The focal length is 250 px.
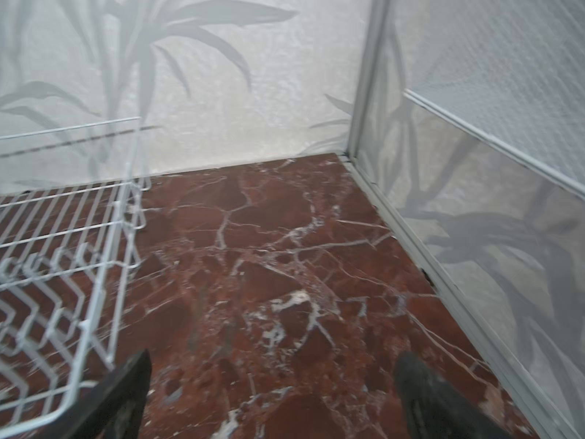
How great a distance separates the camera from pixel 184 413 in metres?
0.23

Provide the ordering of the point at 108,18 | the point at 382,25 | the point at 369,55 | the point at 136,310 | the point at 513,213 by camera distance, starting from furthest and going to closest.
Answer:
the point at 369,55 → the point at 382,25 → the point at 108,18 → the point at 513,213 → the point at 136,310

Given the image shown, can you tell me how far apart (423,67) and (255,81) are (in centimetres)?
29.6

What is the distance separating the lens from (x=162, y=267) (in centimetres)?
34.5

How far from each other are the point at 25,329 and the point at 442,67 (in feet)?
2.10

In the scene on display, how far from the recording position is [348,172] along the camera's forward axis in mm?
537

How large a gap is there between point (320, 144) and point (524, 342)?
480 millimetres

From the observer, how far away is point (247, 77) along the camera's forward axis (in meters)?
0.49

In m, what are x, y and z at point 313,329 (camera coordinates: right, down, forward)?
(0.023, 0.122, 0.298)

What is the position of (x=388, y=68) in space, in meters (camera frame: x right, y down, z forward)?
(0.181, -0.272, 0.496)

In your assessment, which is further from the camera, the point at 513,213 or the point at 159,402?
the point at 513,213

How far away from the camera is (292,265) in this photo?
1.180 feet

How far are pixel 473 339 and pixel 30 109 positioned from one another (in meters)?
0.78

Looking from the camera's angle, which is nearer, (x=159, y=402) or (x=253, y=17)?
(x=159, y=402)

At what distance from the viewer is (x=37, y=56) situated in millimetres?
376

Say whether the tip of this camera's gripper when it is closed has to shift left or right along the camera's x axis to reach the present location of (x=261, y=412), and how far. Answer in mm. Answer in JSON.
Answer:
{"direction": "left", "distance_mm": 21}

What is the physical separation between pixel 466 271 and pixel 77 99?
71.7 cm

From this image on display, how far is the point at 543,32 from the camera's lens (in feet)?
0.87

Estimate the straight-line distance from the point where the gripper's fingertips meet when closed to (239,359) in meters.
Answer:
0.20

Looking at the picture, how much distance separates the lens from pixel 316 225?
1.370 feet

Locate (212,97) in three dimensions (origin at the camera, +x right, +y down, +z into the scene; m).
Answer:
(-0.167, -0.233, 0.493)

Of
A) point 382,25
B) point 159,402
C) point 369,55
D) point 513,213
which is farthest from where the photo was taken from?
point 369,55

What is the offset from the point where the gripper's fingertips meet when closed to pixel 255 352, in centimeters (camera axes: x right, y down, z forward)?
(-3.2, 8.9, 18.1)

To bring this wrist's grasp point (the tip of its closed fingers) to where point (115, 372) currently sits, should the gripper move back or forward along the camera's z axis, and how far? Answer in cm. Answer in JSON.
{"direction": "back", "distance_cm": 2.0}

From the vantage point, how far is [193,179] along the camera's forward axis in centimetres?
49.5

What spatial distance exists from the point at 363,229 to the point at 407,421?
1.111 feet
